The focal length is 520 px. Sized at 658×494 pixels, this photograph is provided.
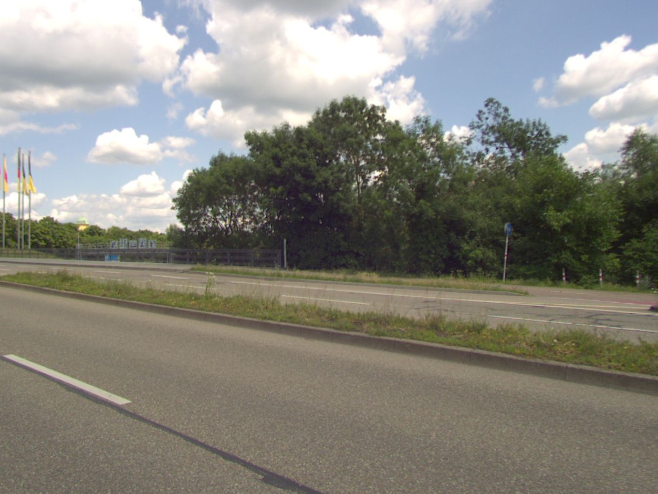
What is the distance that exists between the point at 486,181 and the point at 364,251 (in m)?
11.9

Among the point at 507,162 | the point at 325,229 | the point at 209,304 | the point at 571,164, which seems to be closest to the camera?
the point at 209,304

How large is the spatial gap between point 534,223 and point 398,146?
25.4 ft

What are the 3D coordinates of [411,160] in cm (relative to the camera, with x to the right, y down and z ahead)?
(394, -406, 2571)

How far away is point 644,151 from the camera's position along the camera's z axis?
31697mm

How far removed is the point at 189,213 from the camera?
114 ft

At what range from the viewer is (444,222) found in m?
27.9

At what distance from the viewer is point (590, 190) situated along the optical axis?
2720 cm

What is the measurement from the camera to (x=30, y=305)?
1094 cm

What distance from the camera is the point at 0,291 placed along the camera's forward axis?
1403 centimetres

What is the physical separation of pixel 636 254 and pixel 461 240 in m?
7.89

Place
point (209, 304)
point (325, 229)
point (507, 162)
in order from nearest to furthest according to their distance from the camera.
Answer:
1. point (209, 304)
2. point (325, 229)
3. point (507, 162)

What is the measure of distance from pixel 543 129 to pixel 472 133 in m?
5.22

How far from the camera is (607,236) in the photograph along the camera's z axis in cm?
2607

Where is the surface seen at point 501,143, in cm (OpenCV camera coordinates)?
(1343, -788, 4254)

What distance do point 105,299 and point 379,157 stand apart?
2018cm

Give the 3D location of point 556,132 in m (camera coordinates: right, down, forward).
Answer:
(16.45, -8.16, 39.92)

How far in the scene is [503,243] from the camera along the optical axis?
28231 millimetres

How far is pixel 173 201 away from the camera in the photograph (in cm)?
3501

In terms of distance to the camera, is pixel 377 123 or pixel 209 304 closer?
pixel 209 304

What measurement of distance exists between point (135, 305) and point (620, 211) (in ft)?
76.7

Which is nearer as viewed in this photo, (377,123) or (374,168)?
(374,168)

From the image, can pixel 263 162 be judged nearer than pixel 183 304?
No
